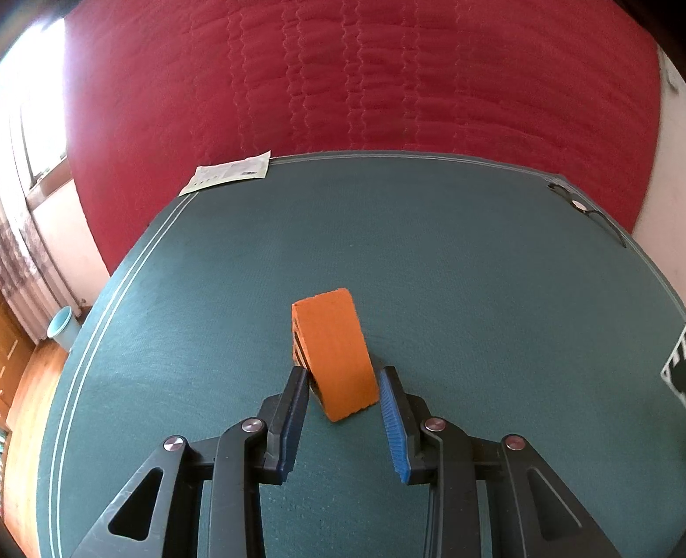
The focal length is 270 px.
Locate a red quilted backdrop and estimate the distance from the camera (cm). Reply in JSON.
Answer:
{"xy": [388, 83], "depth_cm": 37.4}

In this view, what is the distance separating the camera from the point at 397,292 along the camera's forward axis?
18.2 centimetres

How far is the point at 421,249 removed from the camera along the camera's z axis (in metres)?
0.22

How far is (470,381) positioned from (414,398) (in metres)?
0.06

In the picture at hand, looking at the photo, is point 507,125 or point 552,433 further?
point 507,125

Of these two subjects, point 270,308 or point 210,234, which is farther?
point 210,234

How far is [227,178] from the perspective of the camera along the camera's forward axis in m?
0.36

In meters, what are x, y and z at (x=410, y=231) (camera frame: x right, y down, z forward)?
(0.061, -0.044, 0.237)

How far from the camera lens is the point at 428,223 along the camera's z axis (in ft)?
0.81

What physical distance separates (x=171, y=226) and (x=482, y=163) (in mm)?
503

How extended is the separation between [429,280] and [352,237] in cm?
7.9

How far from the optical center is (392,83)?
1.227 feet

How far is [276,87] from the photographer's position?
1.217 feet

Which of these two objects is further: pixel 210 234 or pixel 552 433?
pixel 210 234

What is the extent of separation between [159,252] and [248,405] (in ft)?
0.68

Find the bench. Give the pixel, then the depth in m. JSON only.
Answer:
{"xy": [475, 258], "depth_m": 0.208}

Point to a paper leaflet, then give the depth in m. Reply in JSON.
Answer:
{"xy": [229, 175], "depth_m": 0.368}

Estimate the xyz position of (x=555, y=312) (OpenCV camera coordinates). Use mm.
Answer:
(164, 22, 160)

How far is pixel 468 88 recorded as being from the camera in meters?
0.37

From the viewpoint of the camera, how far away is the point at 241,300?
18.1 cm
